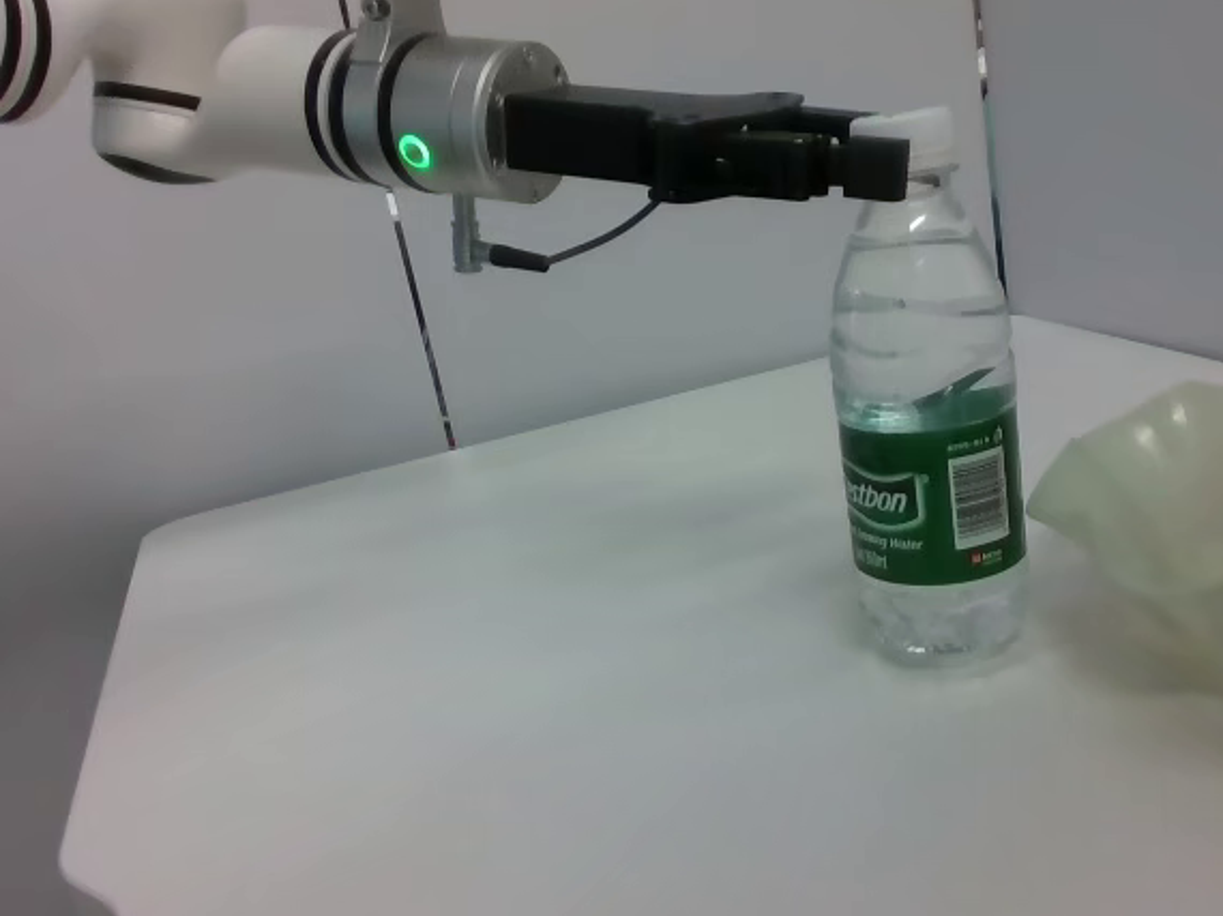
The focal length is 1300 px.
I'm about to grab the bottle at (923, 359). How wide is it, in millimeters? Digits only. 56
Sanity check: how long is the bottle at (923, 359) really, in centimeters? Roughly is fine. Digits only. 18
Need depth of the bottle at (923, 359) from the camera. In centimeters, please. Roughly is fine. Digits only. 40
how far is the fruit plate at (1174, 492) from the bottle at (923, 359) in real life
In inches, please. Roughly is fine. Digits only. 6
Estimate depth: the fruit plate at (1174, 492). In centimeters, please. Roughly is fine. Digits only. 49
